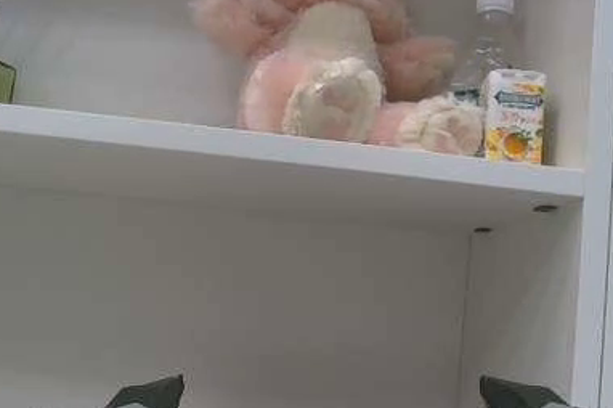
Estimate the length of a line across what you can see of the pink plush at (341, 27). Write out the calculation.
True size ≈ 21.8 cm
Edges: (192, 11), (449, 40)
Apparent size = sqrt((449 - 192)^2 + (40 - 11)^2) = 259 px
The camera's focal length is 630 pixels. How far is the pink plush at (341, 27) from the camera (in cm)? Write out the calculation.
Depth = focal length * true size / apparent size = 630 * 21.8 / 259 = 53.0 cm
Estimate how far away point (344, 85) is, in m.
0.398
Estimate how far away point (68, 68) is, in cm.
62.3
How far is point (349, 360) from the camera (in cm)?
61.0
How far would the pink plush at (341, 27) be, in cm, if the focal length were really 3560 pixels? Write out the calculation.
Depth = focal length * true size / apparent size = 3560 * 21.8 / 259 = 299.6 cm
